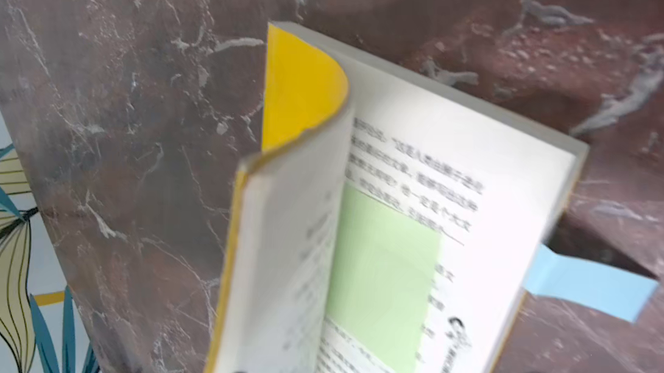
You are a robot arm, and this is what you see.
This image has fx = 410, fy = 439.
**Suppose I rotate this shot 90° counterclockwise to make it portrait. Will the pale blue sticky note at column 599, row 286 sit lower or higher in the frame than the book at column 401, row 192?
a. lower
b. higher**
b

**A caption banner slides in from one edge of the photo. From which edge, bottom or top, must it come to cover the pale blue sticky note at column 599, row 286 before the book at column 401, row 192?
a. top
b. bottom**
b

**Does nudging the book at column 401, row 192 toward the right edge of the picture mean closing in on the pale blue sticky note at column 599, row 286 sideways?
a. no
b. yes**
b

